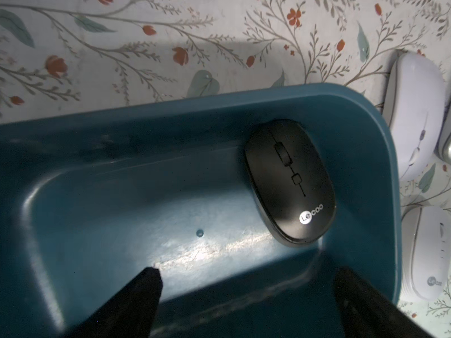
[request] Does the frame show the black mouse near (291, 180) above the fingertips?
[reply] yes
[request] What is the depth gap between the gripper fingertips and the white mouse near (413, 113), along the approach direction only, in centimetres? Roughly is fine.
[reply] 10 centimetres
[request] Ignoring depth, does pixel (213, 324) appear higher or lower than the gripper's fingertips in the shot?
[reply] lower
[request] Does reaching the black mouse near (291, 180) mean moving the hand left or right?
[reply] right
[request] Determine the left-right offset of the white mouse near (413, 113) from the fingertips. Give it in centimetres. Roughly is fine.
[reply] right: 14 centimetres
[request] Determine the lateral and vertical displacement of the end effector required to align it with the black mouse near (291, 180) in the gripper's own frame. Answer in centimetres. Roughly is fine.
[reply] right: 3 centimetres, then up: 2 centimetres
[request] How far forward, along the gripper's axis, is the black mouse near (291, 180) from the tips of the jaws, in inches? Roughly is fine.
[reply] 2 inches
